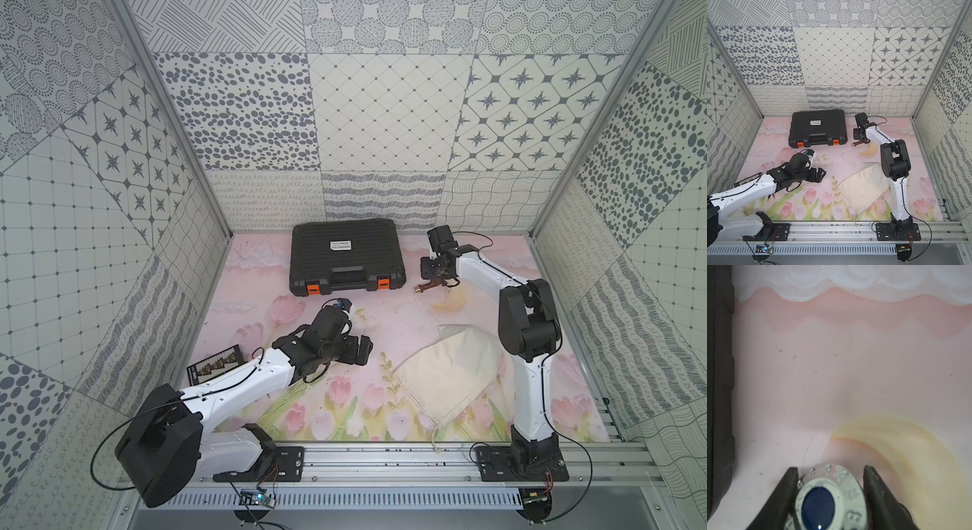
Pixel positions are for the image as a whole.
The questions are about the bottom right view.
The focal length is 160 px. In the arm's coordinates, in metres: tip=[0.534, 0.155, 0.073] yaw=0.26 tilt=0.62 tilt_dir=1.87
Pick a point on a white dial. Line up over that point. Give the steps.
White dial: pixel (825, 501)
Spot straight below the gripper: (830, 475)
Gap right in the image ≈ -0.001 m
Gap up in the image ≈ -0.002 m
Image right, in the arm's axes = (cos(yaw), sin(yaw)) = (cos(0.26), sin(0.26)) = (0.966, 0.257)
Image up, in the arm's axes = (-sin(yaw), cos(yaw)) = (-0.257, 0.966)
Move = gap right × image right + gap up × image up = -0.001 × (0.966, 0.257) + (-0.002) × (-0.257, 0.966) = (0.000, -0.002) m
Target = tip + move = (0.534, 0.155) + (0.000, -0.002) = (0.534, 0.153) m
Length of the move = √(0.000² + (-0.002)²) = 0.002 m
Already lined up (within 0.02 m)? 0.002 < 0.02, so yes
